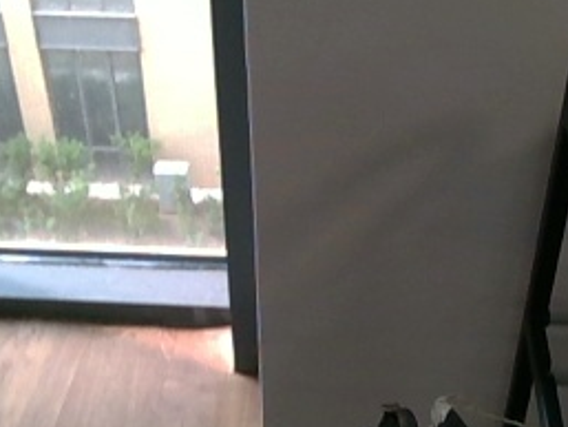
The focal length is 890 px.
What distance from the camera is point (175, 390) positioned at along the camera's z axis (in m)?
0.988

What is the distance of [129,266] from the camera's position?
1.134 meters

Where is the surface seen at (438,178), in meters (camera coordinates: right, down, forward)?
(0.100, -0.023, 0.568)

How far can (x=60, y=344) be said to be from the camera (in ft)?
3.466

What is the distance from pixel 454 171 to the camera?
563 millimetres

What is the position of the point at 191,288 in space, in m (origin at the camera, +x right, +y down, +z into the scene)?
(-0.114, 0.094, 1.097)

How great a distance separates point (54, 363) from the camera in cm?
103.2

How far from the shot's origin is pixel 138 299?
3.540 ft

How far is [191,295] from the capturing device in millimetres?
1088

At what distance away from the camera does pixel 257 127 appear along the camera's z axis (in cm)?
56.5

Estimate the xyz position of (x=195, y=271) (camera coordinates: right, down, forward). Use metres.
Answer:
(-0.111, 0.074, 1.126)

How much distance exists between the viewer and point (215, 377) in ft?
3.284
